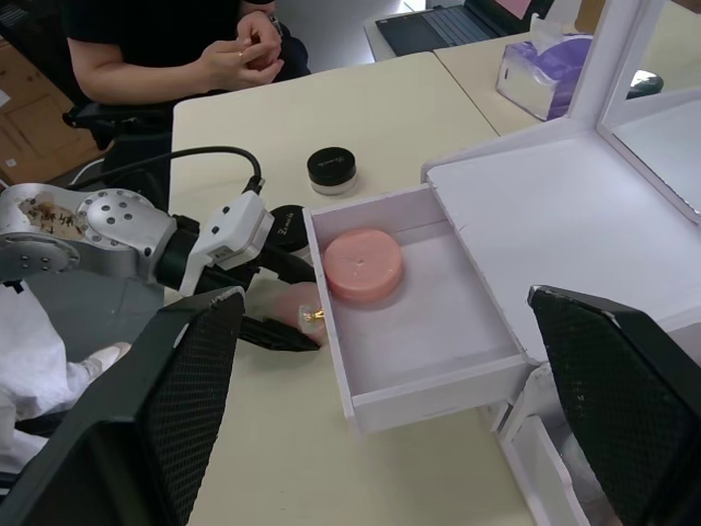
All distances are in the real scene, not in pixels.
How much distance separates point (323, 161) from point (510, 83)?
0.273m

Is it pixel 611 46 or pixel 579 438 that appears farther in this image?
pixel 611 46

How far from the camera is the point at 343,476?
0.293m

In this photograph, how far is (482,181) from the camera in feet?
0.957

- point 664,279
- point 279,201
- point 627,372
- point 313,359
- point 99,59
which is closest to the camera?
point 627,372

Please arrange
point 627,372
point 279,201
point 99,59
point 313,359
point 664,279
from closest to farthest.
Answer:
point 627,372
point 664,279
point 313,359
point 279,201
point 99,59

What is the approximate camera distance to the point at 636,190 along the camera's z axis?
0.268 m

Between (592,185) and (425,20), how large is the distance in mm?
1028

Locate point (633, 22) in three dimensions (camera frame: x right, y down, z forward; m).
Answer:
(0.166, -0.137, 0.249)

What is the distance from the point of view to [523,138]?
30.9 centimetres

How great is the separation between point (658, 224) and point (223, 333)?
0.265 meters

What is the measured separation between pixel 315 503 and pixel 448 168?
0.803 ft

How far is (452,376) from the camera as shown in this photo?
216 millimetres

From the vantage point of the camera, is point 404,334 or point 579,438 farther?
point 404,334

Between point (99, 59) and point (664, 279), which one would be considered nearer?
point (664, 279)

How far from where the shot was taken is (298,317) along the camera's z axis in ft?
1.175

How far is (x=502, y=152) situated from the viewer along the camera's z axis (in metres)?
0.309

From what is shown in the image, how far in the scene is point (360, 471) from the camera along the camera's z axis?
0.293 metres

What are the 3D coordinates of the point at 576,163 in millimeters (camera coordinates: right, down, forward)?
(155, -63, 291)

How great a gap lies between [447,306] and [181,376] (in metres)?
0.239

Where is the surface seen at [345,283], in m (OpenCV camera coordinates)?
(-0.003, 0.017, 0.285)

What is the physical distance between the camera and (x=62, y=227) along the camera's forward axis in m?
0.299

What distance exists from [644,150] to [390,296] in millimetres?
190
